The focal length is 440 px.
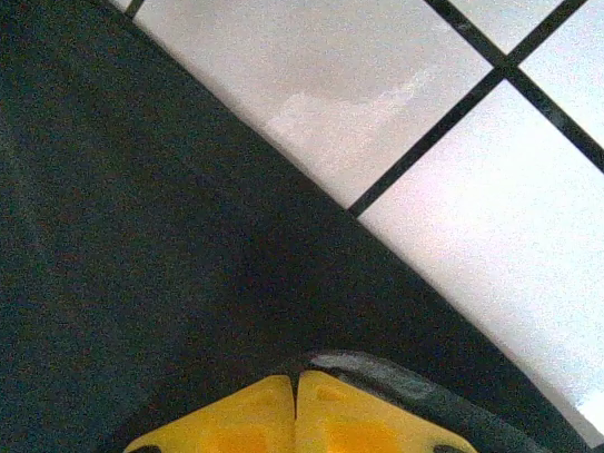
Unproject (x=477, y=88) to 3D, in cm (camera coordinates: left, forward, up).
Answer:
(-4.7, 12.0, 3.7)

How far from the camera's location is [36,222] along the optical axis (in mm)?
172

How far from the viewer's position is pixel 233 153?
141 millimetres

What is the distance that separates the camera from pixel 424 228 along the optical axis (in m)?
0.131

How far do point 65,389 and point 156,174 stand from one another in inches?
4.27

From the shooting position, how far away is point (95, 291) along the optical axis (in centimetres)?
16.8

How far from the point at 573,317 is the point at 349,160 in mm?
77

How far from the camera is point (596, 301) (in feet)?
0.398

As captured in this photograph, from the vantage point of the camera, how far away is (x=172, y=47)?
5.67 inches

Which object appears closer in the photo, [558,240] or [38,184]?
[558,240]

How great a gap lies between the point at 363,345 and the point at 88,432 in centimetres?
13.1

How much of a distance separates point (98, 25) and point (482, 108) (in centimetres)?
12.7

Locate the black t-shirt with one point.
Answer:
(97, 220)

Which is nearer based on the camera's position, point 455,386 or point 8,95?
point 455,386

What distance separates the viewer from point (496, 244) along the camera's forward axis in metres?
0.126

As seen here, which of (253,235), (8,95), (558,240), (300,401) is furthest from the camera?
(8,95)

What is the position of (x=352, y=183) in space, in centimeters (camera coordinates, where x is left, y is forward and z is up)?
(-1.5, 13.5, 1.3)

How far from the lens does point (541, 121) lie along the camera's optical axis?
117 mm
